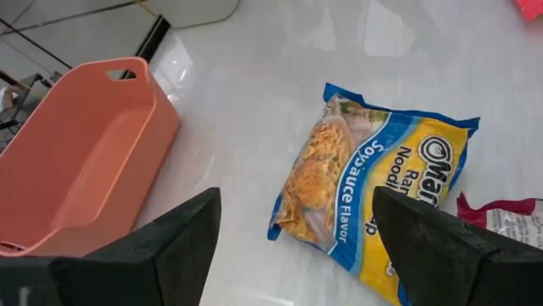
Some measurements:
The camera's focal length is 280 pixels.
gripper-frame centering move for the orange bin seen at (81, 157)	left: 244 millimeters, down: 60 millimeters
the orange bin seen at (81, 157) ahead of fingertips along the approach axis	213 millimeters
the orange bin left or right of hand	left
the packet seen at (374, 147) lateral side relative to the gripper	right
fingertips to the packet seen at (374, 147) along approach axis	91 millimeters
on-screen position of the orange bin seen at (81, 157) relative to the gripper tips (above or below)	above
